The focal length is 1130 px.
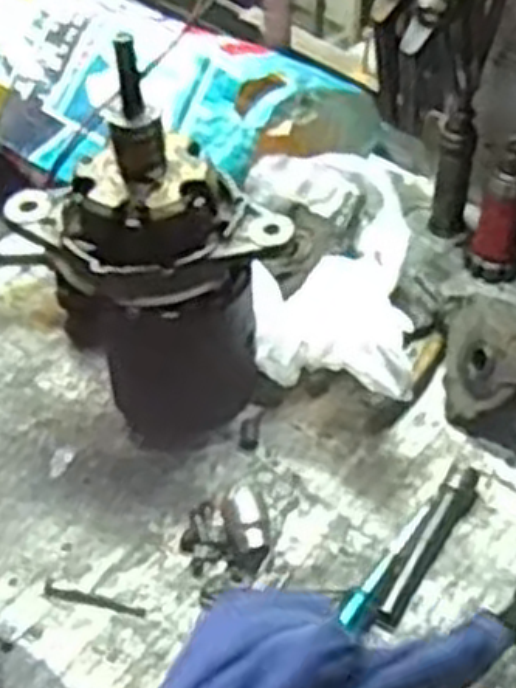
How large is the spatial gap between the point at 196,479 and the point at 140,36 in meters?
0.443

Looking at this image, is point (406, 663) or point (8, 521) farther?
point (8, 521)

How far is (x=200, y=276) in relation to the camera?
740mm

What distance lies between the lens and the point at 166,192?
724 millimetres

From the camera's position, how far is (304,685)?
31.9 cm

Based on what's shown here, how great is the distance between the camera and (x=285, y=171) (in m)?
0.917

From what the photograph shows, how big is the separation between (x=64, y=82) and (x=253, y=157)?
0.672ft

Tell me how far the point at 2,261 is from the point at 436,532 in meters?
0.412

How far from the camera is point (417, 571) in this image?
2.482ft

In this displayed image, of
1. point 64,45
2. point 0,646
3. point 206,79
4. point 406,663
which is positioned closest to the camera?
point 406,663

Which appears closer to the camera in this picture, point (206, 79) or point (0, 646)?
point (0, 646)

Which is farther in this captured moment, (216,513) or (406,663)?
(216,513)

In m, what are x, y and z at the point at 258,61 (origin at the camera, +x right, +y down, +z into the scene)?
(0.000, -0.234, 0.937)

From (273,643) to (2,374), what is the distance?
60.8cm

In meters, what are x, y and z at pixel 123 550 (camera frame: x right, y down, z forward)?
(-0.092, 0.142, 0.779)

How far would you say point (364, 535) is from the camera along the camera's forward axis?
788mm

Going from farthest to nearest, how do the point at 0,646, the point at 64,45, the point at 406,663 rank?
the point at 64,45, the point at 0,646, the point at 406,663

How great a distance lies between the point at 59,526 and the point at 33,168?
1.219 feet

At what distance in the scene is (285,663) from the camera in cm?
32.4

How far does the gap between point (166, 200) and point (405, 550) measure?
28.2 cm

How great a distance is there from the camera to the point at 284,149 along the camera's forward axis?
937 mm

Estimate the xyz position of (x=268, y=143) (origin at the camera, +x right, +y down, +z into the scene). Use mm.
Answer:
(9, -165, 931)

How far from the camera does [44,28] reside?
40.77 inches
